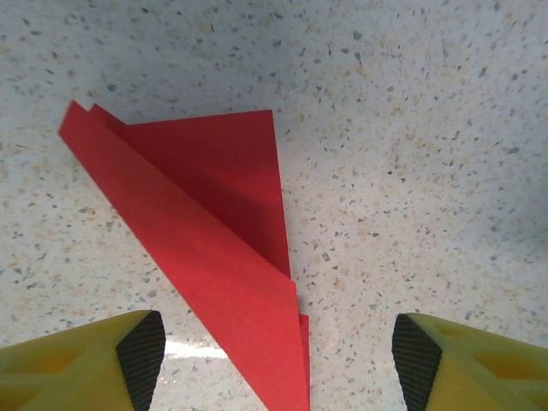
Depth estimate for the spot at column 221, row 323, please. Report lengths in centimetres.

The spot at column 221, row 323 sits about 15.0 cm away.

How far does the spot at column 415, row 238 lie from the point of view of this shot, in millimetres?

The camera is 176 mm from the spot at column 415, row 238.

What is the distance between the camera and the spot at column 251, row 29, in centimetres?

Somewhere near 14.2 cm.

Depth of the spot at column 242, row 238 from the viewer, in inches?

Close to 6.0 in.

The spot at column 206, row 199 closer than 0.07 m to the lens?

no

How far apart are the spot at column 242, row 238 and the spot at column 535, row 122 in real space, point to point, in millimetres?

Straight line: 172 mm.

